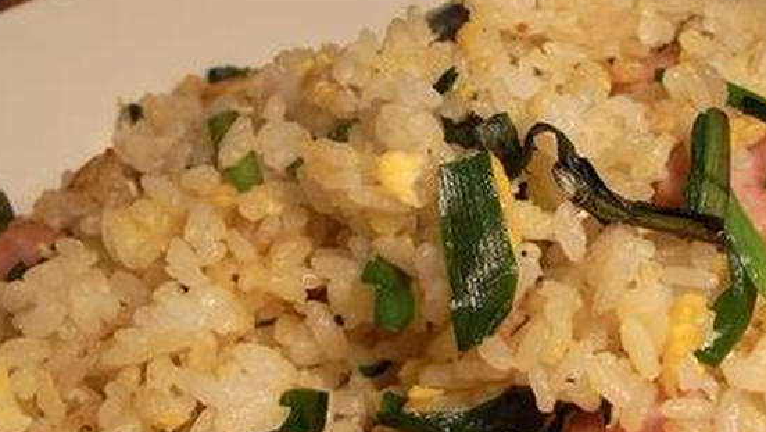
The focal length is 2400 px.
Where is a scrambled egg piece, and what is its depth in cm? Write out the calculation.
Location: (683, 336)
Opposite edges: (666, 391), (695, 293)
Size in the image = sqrt((695 - 666)^2 + (391 - 293)^2) = 102 px
Real size ≈ 1.4 cm
Depth = focal length * real size / size in the image = 2400 * 1.4 / 102 = 32.9 cm
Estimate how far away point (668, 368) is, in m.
0.321
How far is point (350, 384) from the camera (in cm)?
34.7
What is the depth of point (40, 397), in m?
0.342
